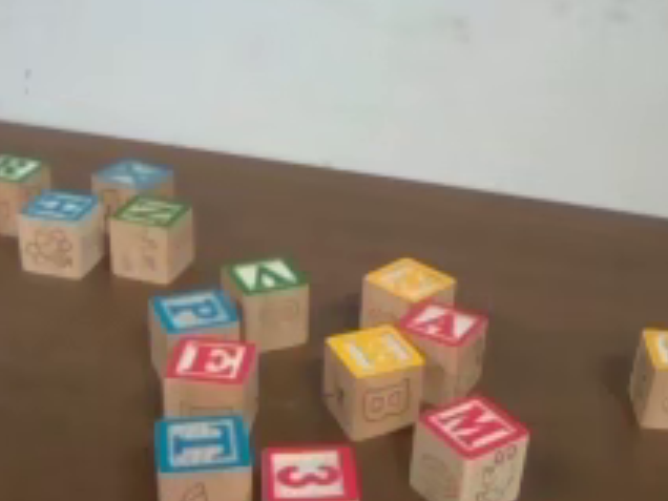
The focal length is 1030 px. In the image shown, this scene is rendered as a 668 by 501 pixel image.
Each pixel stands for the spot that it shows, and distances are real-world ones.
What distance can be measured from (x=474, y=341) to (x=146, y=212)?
0.18m

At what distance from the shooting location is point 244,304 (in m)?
0.44

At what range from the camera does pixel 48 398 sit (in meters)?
0.42

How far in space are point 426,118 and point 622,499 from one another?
306 millimetres

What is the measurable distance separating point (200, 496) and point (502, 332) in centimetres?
19.2

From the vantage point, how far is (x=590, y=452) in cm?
39.8

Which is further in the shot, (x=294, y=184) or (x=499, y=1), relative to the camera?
(x=294, y=184)

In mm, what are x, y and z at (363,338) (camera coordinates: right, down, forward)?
(13, 35, 406)

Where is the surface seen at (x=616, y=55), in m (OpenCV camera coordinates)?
(0.161, -0.111, 0.575)

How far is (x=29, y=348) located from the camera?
0.45m

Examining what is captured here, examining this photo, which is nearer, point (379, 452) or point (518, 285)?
point (379, 452)

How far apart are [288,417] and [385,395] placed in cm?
4.4

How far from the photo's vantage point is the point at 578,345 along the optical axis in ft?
1.55

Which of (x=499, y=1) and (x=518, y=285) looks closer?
(x=518, y=285)

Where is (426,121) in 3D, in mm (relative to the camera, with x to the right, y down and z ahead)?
(58, -77, 620)

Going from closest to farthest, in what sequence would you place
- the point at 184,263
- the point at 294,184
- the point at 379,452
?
the point at 379,452 → the point at 184,263 → the point at 294,184

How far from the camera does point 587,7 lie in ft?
1.86

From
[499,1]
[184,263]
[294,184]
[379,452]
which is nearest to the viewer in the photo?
[379,452]

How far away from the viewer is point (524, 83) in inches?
23.43

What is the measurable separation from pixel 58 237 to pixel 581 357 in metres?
0.25

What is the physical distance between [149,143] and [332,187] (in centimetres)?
12.8

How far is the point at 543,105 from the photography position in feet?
1.96

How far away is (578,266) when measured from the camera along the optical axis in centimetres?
54.5
